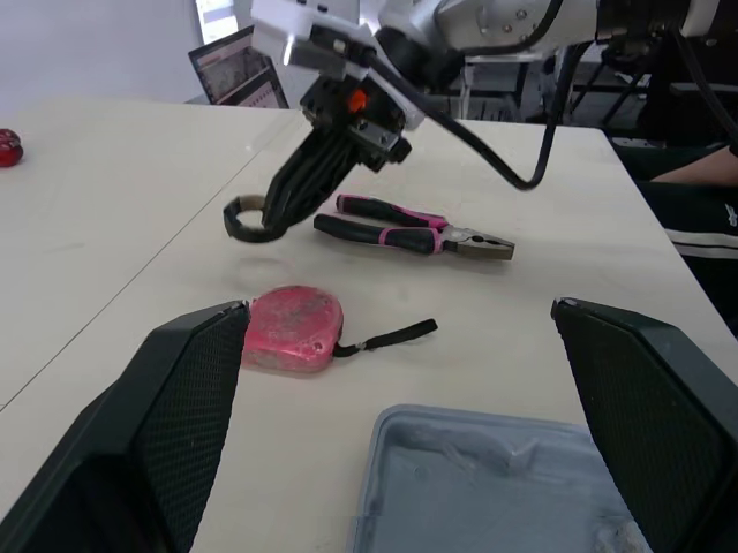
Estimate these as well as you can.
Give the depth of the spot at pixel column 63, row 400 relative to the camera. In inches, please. 9.5 inches.
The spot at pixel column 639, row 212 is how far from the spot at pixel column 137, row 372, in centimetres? 45.0 centimetres.
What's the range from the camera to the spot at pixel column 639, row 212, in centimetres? 40.5 centimetres.
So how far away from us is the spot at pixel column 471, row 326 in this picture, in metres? 0.283 metres.
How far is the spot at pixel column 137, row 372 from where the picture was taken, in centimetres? 6.6 centimetres.
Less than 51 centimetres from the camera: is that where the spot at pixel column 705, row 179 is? Nope.
